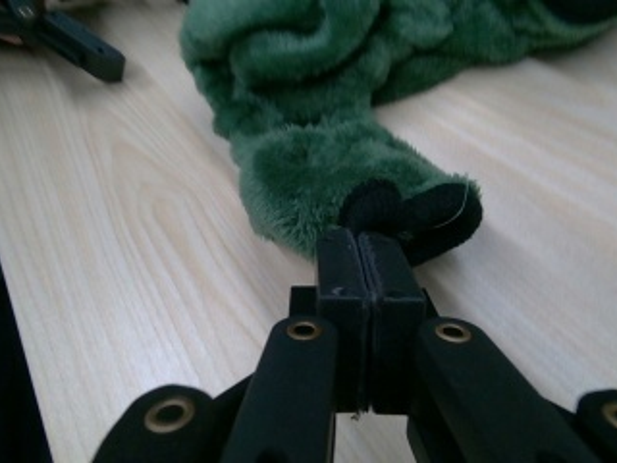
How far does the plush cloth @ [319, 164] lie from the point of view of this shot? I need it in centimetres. 13.1 cm.
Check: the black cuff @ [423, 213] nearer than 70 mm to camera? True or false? False.
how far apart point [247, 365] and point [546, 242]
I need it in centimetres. 11.0 cm.
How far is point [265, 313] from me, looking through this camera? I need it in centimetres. 14.8 cm.
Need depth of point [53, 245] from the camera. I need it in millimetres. 186 mm.
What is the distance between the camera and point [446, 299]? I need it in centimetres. 14.0 cm.
